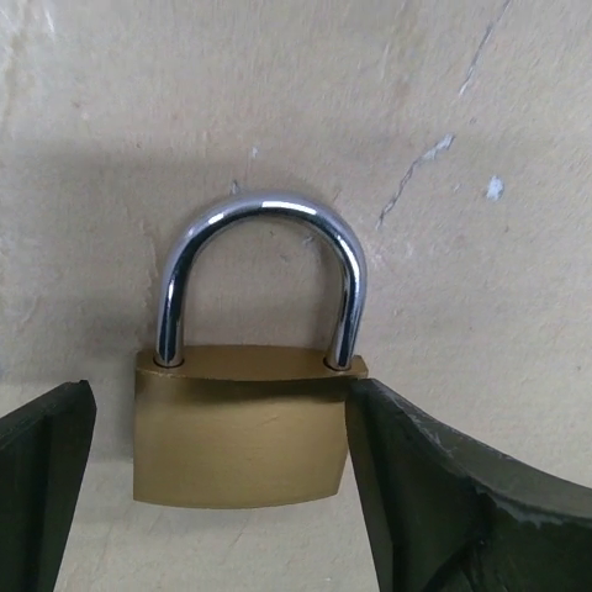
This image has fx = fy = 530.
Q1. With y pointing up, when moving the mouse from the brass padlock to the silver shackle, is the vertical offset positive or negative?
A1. positive

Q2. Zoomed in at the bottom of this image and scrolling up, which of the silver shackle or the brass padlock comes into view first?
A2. the brass padlock

